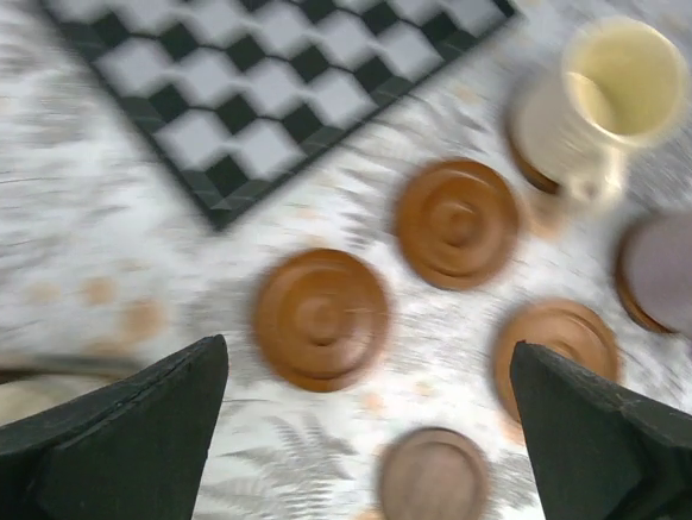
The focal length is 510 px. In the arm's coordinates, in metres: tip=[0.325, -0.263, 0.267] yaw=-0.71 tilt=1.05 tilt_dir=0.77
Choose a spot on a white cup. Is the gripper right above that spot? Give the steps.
White cup: at (561, 121)
Where the gripper would land: (327, 368)
Error right in the image ≈ 0.162 m
Error up in the image ≈ 0.175 m
Image right, in the arm's axes = (cos(yaw), sin(yaw)) = (cos(-0.71), sin(-0.71)) = (0.758, -0.652)
Image up, in the arm's axes = (-sin(yaw), cos(yaw)) = (0.652, 0.758)
Move = error right * image right + error up * image up = 0.162 * (0.758, -0.652) + 0.175 * (0.652, 0.758) = (0.237, 0.027) m
New position = tip + move = (0.325, -0.263) + (0.237, 0.027) = (0.562, -0.236) m
Length of the move = sqrt(0.237^2 + 0.027^2) = 0.239 m
Lined up (within 0.02 m)? 0.239 >= 0.02, so no
